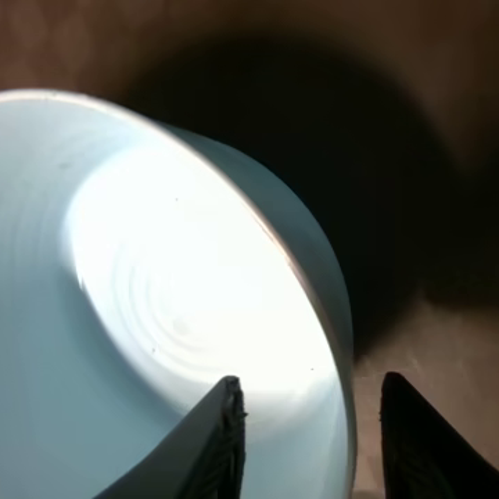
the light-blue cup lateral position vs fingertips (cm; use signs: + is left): 6.0
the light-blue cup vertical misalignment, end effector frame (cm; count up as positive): 0.7
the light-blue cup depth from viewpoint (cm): 13.9
